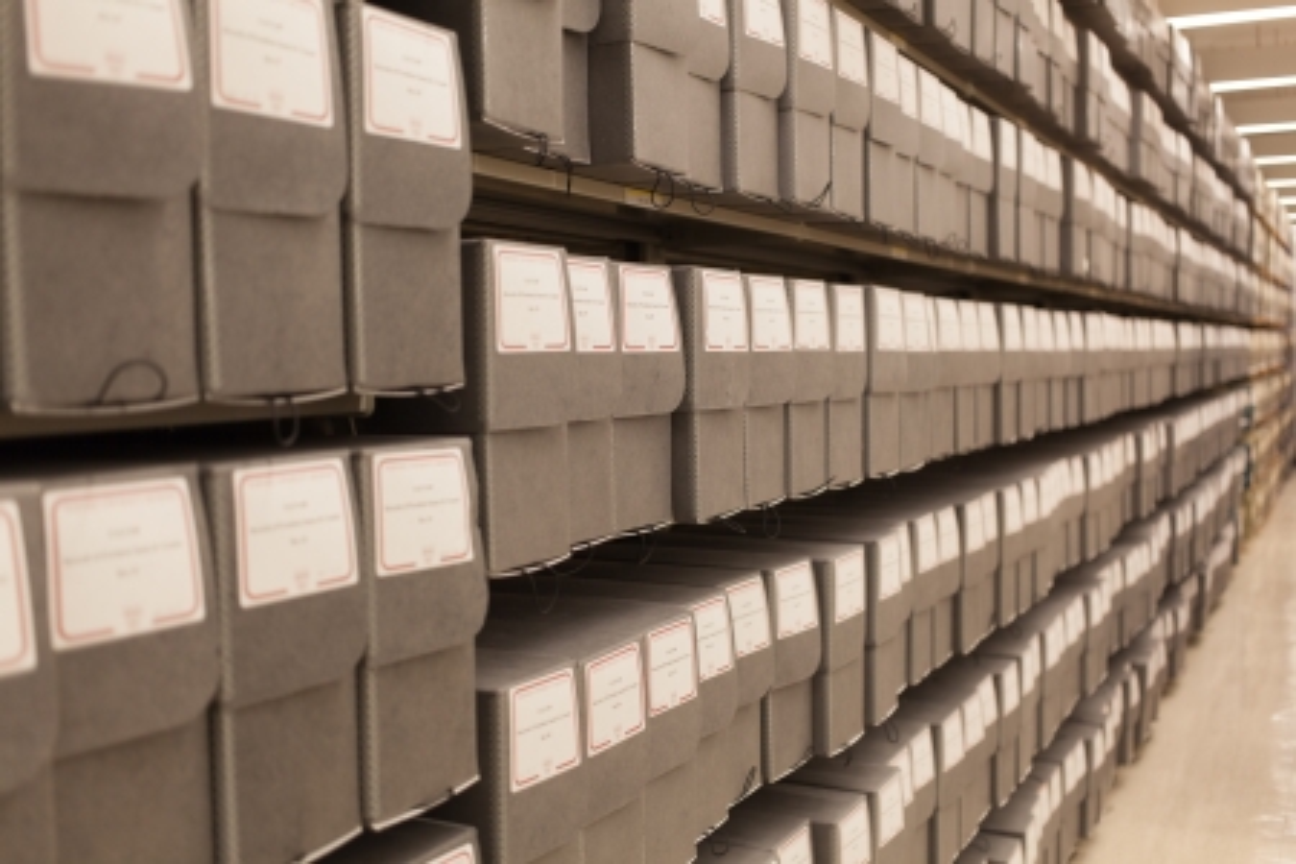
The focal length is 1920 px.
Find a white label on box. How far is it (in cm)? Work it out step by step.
Pixel: (122, 563)
Endpoints: (59, 649), (180, 479)
Span in pixels = √((180 − 59)² + (649 − 479)²) = 209 px
Real span ≈ 12.7 cm
Distance = focal length × real span / span in pixels = 1920 × 12.7 / 209 = 116.7 cm
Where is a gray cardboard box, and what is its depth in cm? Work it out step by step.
Pixel: (419, 623)
Endpoints: (410, 816), (424, 439)
Span in pixels = √((424 − 410)² + (816 − 439)²) = 377 px
Real span ≈ 26.8 cm
Distance = focal length × real span / span in pixels = 1920 × 26.8 / 377 = 136.5 cm
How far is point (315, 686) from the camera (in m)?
1.29
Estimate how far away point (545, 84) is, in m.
1.51
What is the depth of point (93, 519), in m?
1.16
